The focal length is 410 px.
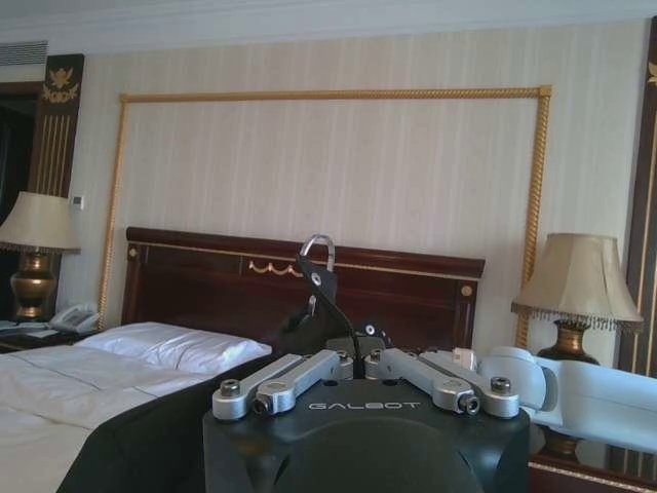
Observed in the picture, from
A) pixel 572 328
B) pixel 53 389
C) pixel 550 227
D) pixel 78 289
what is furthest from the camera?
pixel 78 289

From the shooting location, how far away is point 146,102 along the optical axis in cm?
245.2

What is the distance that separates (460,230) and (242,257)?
111.3 cm

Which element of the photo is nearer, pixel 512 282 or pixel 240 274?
pixel 512 282

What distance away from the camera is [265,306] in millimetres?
2111

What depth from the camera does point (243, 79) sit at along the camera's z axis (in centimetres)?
227.1

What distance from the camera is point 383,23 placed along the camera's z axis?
2.065 m

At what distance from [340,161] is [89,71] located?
183.0cm

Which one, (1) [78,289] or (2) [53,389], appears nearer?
(2) [53,389]

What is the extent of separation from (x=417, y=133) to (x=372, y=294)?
81.6cm

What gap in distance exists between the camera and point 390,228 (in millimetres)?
1987

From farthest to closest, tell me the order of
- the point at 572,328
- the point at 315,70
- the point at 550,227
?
1. the point at 315,70
2. the point at 550,227
3. the point at 572,328

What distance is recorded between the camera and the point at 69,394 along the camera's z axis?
1.191 metres

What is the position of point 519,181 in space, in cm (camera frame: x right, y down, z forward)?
(85.9, -31.8, 182.8)

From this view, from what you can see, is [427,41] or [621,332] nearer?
[621,332]

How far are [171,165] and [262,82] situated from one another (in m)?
0.717

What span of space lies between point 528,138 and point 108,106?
2.443 m

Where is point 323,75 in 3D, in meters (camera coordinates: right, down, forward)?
(-0.036, -0.932, 2.137)

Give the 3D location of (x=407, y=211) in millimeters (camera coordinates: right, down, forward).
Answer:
(371, -196, 1968)

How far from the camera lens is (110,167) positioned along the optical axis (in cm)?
250.7

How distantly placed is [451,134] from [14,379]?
1.967 meters

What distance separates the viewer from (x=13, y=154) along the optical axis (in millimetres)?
3173

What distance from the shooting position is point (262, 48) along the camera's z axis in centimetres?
224.9
